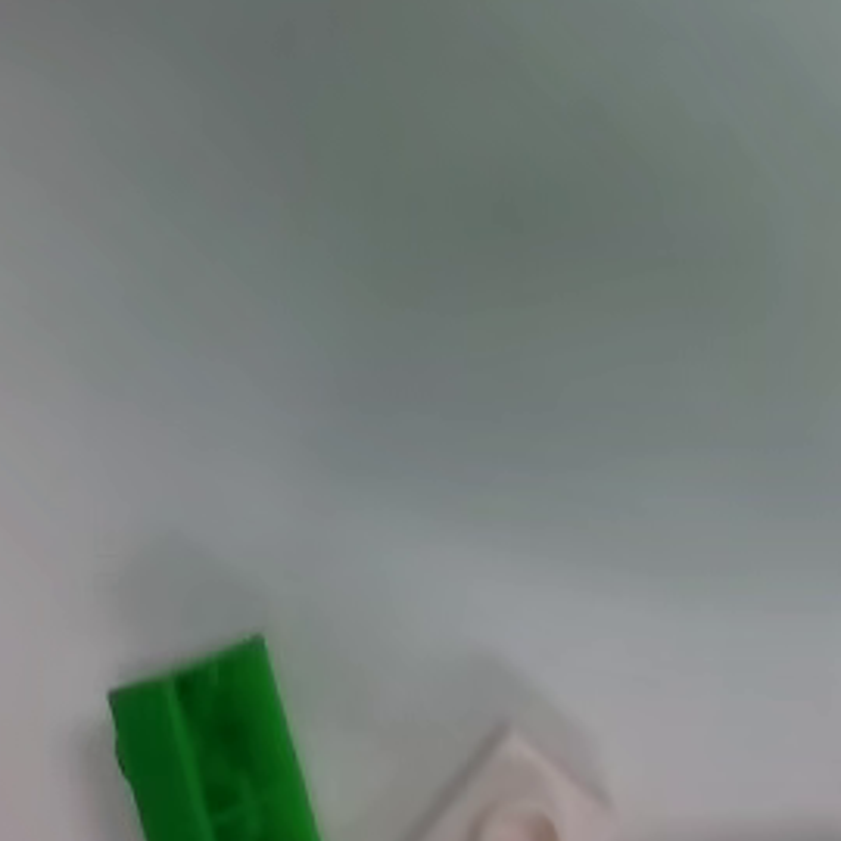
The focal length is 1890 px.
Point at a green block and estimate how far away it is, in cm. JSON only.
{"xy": [207, 758], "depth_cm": 19.6}
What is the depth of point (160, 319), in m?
0.216
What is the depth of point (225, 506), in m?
0.213
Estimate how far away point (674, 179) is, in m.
0.218
